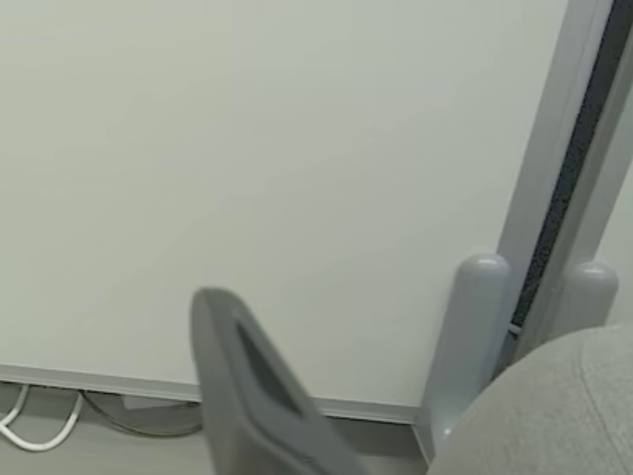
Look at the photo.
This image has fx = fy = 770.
Tell me which of the point at (360, 343) and the point at (399, 0) is more distant from the lens.
The point at (360, 343)
depth of the point at (512, 159)
Report lengths in cm.
66.0 cm
What's the depth to the point at (186, 124)? Report lengths in cm.
61.3 cm
Estimate the distance that separates the point at (236, 33) and the point at (186, 124). Report lengths in cm.
7.9 cm
If you stretched a string from the point at (512, 159) straight to the point at (410, 5), how long would it be? Report lengths in cm.
14.6 cm
Could you estimate how far the point at (410, 5) is from the camera? Report lengths in cm.
59.5 cm
What's the range from the camera to the point at (236, 33)? Report lengths in cm.
58.6 cm
does the camera sit more than 26 cm from the point at (461, 143)
Yes
